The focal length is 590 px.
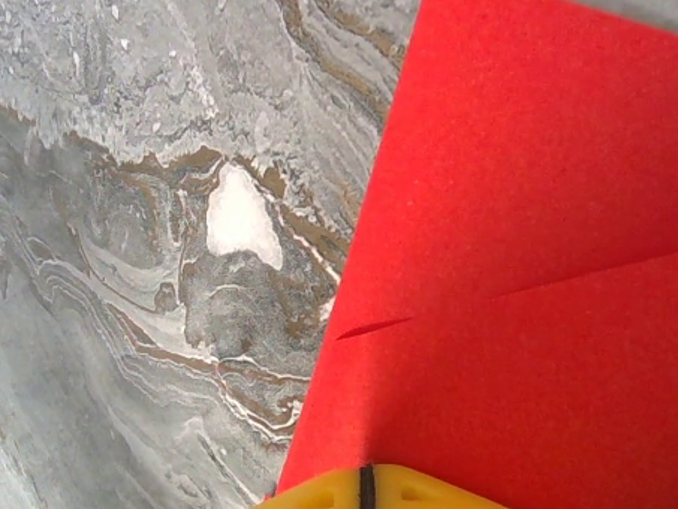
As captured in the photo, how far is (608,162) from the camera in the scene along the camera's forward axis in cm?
6.1

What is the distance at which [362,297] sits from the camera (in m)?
0.088

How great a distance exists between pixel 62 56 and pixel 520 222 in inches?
4.80

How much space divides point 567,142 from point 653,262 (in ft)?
0.051

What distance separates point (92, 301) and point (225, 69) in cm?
8.2

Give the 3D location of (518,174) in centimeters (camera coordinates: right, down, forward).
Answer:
(2.1, -0.9, 6.8)

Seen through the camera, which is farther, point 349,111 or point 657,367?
point 349,111

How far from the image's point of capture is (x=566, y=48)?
0.062m

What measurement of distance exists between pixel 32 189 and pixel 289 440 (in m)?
0.111

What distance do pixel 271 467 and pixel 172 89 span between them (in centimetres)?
7.6

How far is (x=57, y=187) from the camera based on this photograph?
15.7 centimetres

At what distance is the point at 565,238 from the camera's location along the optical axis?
66mm

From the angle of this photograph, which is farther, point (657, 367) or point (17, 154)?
point (17, 154)

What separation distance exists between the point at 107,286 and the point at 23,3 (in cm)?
7.5

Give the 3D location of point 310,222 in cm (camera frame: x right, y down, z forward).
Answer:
(-0.4, -0.5, 9.5)

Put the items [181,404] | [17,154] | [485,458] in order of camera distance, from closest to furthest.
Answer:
[485,458] < [181,404] < [17,154]

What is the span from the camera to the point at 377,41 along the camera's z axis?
8.0 cm

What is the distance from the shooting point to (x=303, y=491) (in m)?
0.080

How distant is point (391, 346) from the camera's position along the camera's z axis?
8.6 cm

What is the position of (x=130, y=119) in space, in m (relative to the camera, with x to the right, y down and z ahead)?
(-0.044, -0.029, 0.126)

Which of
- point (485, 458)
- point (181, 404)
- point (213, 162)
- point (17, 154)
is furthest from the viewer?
point (17, 154)

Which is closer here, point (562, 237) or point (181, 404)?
point (562, 237)

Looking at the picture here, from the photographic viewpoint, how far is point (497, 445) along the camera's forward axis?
7.6cm
